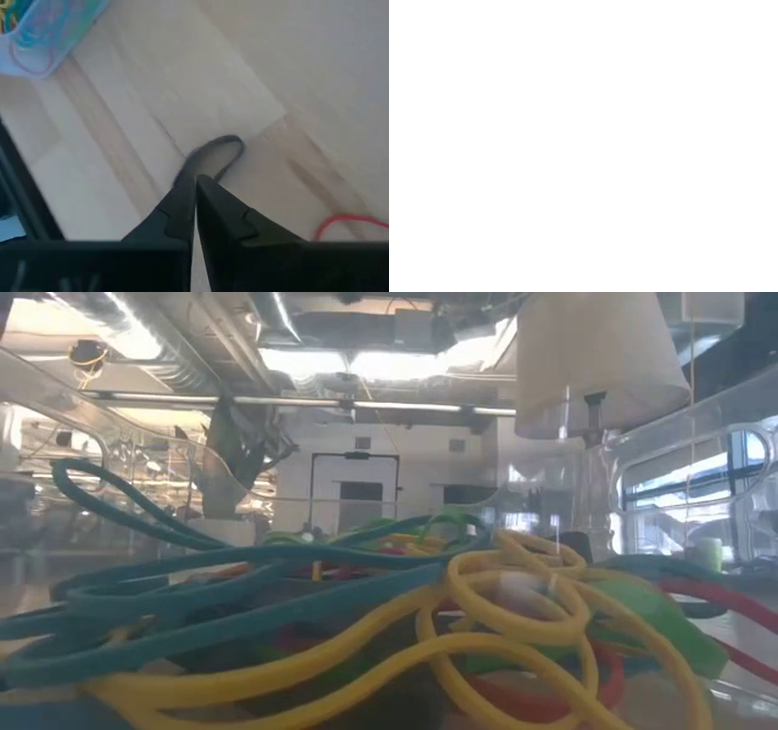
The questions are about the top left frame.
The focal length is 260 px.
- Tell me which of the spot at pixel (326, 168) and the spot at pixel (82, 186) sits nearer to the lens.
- The spot at pixel (326, 168).
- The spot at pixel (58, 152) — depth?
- About 200 mm.
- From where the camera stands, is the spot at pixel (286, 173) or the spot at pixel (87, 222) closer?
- The spot at pixel (286, 173).
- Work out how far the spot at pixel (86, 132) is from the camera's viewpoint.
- About 194 mm.
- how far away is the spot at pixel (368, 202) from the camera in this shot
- About 147 mm.
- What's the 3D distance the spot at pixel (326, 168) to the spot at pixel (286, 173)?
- About 21 mm.
